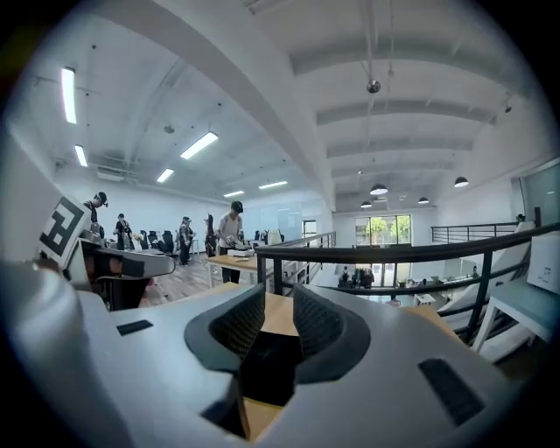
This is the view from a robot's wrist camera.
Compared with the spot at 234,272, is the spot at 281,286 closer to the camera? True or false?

true

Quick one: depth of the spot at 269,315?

About 50 centimeters.

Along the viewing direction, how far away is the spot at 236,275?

I'd estimate 215 centimeters.

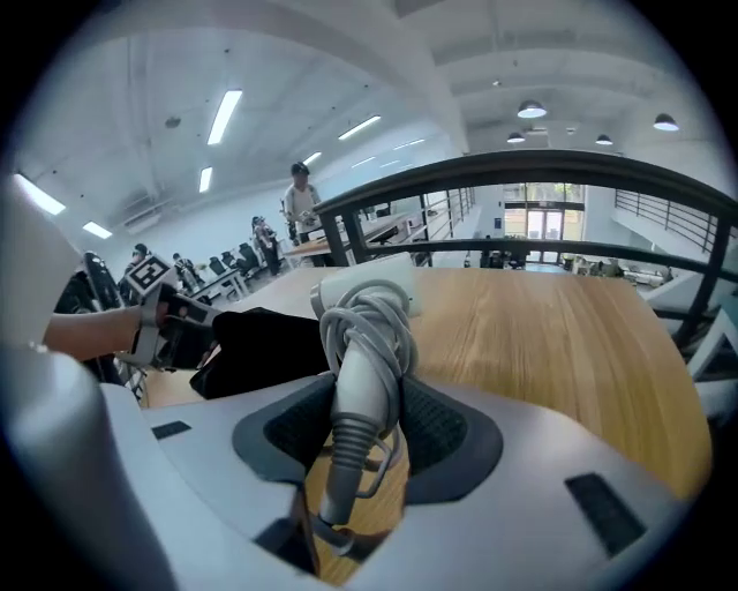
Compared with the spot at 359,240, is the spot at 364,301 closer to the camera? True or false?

true

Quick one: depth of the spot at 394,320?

About 11 centimeters.

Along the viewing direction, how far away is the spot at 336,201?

I'd estimate 63 centimeters.

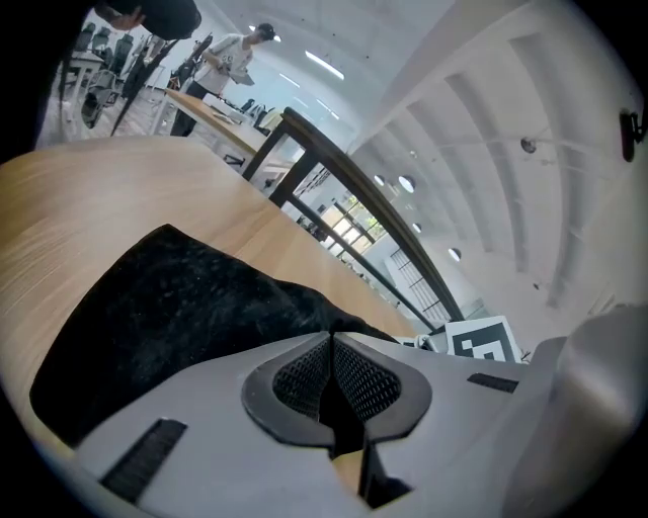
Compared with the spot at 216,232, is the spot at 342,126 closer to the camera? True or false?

false

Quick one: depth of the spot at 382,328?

About 42 centimeters.

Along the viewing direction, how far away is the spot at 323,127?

I'd estimate 390 centimeters.

